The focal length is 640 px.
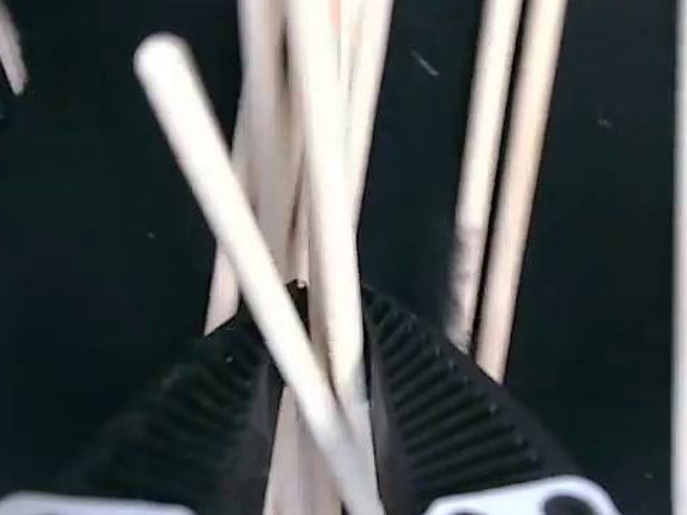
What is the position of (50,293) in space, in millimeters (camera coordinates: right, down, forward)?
(-63, 8, 142)

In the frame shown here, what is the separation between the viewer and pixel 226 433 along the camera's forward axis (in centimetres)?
9.6

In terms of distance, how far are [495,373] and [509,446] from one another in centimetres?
5.7

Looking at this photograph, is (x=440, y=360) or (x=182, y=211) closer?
(x=440, y=360)

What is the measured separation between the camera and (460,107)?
0.418ft

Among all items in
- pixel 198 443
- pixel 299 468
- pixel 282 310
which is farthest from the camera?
pixel 299 468

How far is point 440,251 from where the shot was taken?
0.138 meters

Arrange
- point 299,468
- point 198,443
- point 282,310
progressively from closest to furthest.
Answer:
point 198,443, point 282,310, point 299,468

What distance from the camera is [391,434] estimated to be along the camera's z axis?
98 millimetres

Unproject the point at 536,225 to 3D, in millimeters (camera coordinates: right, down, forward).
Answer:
(41, -7, 136)

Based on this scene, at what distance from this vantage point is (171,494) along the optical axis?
8.4 cm

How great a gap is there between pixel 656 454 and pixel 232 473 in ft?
0.366

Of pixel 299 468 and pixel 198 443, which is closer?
pixel 198 443

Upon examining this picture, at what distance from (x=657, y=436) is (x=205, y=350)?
0.109 meters

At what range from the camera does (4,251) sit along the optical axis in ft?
0.456

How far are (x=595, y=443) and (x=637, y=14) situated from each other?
3.79 inches

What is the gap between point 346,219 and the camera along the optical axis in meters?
0.123

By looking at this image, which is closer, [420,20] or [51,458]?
[420,20]

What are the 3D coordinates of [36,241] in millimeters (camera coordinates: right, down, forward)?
(-64, -4, 138)

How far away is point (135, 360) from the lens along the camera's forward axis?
0.484 ft

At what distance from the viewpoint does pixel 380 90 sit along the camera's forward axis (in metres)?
0.126

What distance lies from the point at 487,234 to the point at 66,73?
0.091 metres

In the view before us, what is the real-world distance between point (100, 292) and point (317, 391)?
54 millimetres
